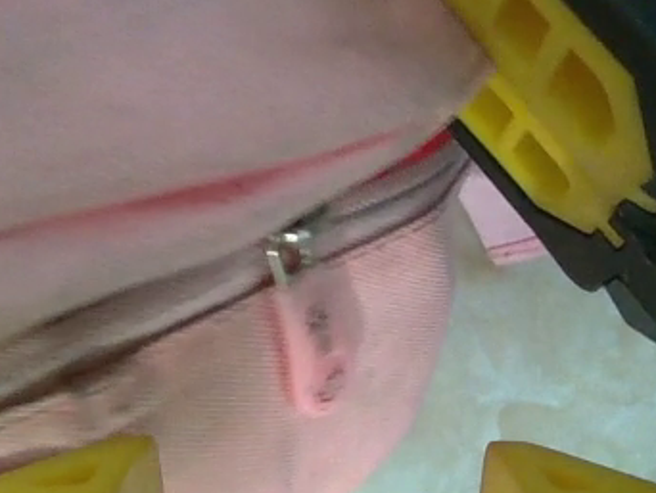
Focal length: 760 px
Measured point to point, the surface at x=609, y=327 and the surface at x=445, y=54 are 32 centimeters apart.
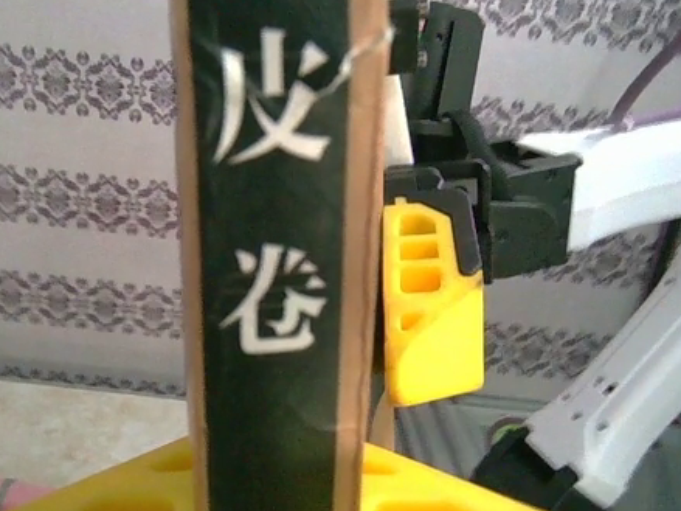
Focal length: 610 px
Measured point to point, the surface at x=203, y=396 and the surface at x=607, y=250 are 77 centimeters apart.
